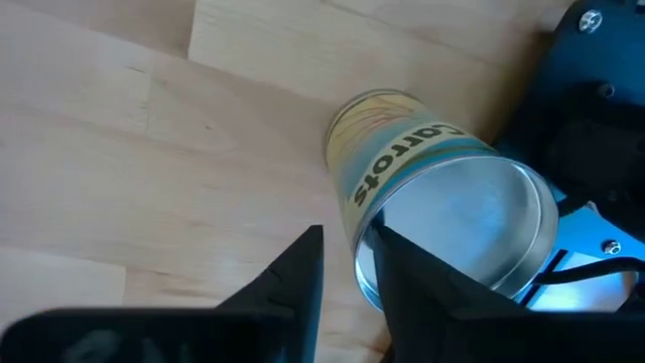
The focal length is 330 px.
What's the range from the camera to the yellow-labelled can at <443, 202>? Answer in a sentence. Answer: It's about 0.118 m away.
Estimate the distance between the camera and the surface at <228, 294>. Tell me briefly. Answer: Close to 0.233 m.
I'm trying to figure out how much farther back the surface at <336, 70> is than the surface at <395, 282>. Any idea? Answer in a sentence. Answer: It's 0.079 m farther away.
Next: the surface at <383, 105> or the surface at <481, 338>, which is closer to the camera? Tell me briefly. Answer: Should be the surface at <481, 338>.
From where the camera sits, does the surface at <142, 57> lie nearer than the surface at <618, 139>? Return a boolean. Answer: false
Kindly provide the distance between the yellow-labelled can at <443, 202> and the surface at <228, 294>. Answer in a sentence. Answer: That's roughly 0.177 m.
Between the surface at <142, 57> and the surface at <395, 282>, how far is it? Answer in a sentence. Answer: That's roughly 0.161 m.
